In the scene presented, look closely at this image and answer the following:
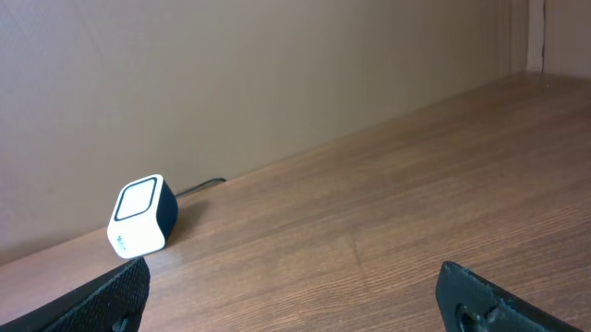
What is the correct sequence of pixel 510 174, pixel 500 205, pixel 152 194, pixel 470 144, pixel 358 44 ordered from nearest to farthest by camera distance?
1. pixel 500 205
2. pixel 510 174
3. pixel 470 144
4. pixel 152 194
5. pixel 358 44

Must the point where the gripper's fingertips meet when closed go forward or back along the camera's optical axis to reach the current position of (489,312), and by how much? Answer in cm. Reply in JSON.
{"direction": "back", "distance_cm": 2.5}

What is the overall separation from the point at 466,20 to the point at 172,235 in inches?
26.08

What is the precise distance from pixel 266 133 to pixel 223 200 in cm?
15.8

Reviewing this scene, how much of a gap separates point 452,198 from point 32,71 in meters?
0.686

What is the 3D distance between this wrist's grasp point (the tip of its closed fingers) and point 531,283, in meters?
0.254

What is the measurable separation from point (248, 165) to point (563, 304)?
0.515m

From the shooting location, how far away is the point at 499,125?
0.466 metres

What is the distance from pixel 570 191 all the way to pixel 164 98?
0.601m

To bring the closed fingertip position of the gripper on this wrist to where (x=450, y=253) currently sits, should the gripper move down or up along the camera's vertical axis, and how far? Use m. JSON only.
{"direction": "down", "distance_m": 0.053}

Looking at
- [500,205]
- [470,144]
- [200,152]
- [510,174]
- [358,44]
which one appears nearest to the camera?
[500,205]

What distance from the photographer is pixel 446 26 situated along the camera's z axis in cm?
55.7

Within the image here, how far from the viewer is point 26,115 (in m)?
0.538

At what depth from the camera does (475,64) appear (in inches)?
23.38

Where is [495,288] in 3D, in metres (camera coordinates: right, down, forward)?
(0.050, 0.030, 0.073)

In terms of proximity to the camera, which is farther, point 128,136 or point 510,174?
point 128,136

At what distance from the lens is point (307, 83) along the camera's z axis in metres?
0.572

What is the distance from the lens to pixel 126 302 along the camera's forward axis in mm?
82

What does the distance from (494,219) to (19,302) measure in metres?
0.713

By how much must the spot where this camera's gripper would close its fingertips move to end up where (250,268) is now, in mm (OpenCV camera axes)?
(-52, 95, 279)

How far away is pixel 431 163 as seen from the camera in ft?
1.443

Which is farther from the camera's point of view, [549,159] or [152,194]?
[152,194]

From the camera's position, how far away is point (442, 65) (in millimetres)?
588

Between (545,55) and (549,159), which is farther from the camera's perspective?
(545,55)

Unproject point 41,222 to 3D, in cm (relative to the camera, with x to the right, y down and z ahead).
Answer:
(-53.6, 12.3, 63.2)

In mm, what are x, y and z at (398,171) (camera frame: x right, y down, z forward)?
(160, 9, 453)

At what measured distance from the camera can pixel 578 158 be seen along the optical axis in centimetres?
34.9
